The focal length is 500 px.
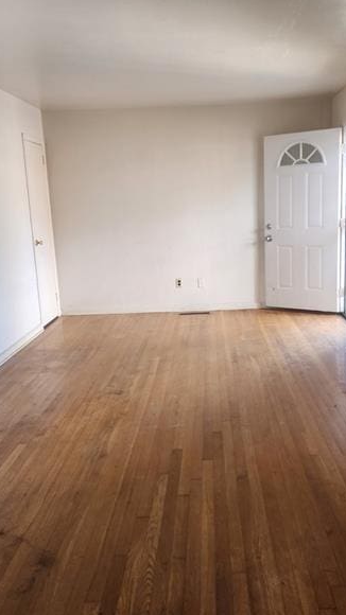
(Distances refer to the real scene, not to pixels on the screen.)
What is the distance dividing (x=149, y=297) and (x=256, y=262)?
1406 mm

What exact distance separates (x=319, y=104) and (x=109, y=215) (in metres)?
2.78

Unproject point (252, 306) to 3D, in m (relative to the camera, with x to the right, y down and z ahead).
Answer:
(0.99, -0.01, 6.18)

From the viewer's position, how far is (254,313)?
19.5ft

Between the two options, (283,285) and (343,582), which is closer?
(343,582)

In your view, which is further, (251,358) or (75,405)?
(251,358)

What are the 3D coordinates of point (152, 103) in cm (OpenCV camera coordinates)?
(-23, -226, 553)

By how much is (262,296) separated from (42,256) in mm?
2668

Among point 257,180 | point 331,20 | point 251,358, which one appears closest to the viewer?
point 331,20

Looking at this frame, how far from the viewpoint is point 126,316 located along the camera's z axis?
6130 millimetres

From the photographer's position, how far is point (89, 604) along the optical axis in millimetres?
1754

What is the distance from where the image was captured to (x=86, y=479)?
2.55 metres

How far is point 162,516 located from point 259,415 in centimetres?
115

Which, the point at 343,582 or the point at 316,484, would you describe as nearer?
the point at 343,582

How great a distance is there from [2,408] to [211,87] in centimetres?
349

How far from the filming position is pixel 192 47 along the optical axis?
3476 millimetres

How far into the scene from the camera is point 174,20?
293 centimetres

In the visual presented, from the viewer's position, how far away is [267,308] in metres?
6.12

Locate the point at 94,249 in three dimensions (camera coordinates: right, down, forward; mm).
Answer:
(-962, -716, 6201)

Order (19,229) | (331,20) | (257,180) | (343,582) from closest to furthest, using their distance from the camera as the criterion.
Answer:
(343,582) → (331,20) → (19,229) → (257,180)

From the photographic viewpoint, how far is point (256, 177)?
5.91 metres

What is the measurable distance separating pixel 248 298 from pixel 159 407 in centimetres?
310

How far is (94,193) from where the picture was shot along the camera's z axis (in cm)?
607
